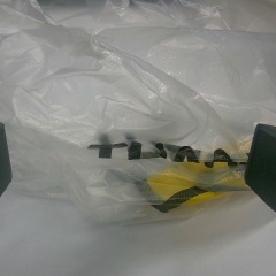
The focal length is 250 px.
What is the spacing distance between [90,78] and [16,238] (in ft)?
0.305

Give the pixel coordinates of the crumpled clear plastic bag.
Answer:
(127, 115)

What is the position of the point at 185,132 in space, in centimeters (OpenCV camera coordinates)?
(2.5, -0.3, 13.5)

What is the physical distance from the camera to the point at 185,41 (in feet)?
0.447

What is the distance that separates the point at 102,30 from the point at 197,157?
8.1cm

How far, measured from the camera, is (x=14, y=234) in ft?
0.422

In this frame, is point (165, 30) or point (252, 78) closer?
point (165, 30)

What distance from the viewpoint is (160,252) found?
0.448ft

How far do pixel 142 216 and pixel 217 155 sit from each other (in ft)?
0.174

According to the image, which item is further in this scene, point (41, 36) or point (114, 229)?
point (114, 229)

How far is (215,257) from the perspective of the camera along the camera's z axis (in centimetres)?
14.1

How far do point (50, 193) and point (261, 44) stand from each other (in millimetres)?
158

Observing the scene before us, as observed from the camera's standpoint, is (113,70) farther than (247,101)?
No

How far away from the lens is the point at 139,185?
0.415ft

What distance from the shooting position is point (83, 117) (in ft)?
0.401

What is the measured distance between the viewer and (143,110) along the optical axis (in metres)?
0.124

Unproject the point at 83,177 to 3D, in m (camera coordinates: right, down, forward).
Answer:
(-0.027, 0.019, 0.120)

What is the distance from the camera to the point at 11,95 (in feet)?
0.401
